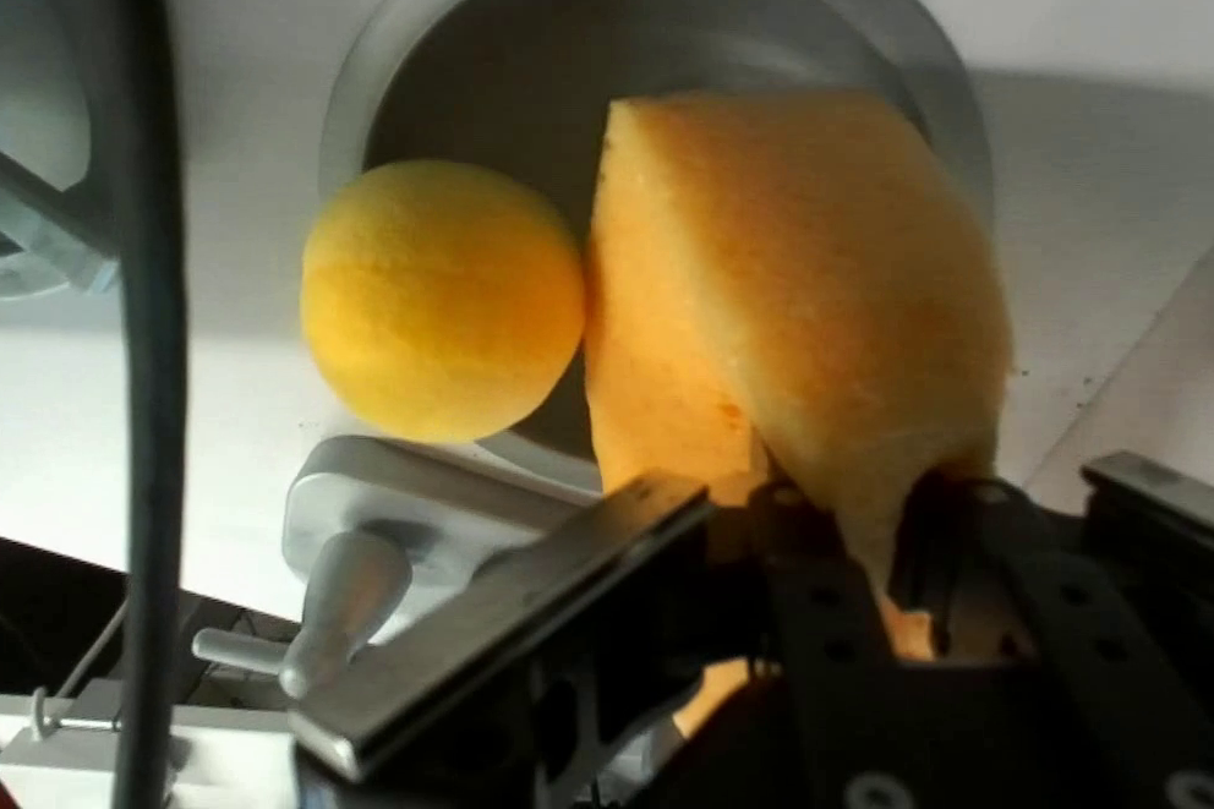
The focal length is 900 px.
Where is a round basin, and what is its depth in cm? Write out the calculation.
Location: (552, 21)
Edge pixels: (337, 85), (969, 85)
Size in the image = 969 - 337 = 632 px
Physical size ≈ 14.3 cm
Distance = focal length · physical size / size in the image = 900 · 14.3 / 632 = 20.4 cm
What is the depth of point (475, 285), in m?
0.175
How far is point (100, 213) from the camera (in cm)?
22.1
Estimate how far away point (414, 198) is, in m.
0.177
